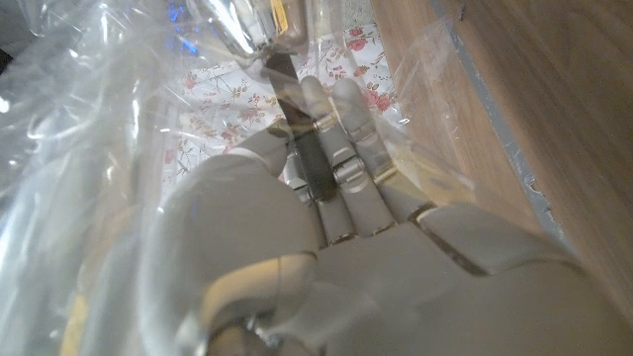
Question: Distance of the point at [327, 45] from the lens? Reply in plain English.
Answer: The depth is 795 millimeters.

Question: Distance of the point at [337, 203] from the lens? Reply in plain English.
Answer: The depth is 109 millimeters.

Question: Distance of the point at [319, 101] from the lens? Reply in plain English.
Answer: The depth is 120 millimeters.

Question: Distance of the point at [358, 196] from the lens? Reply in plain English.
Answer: The depth is 102 millimeters.

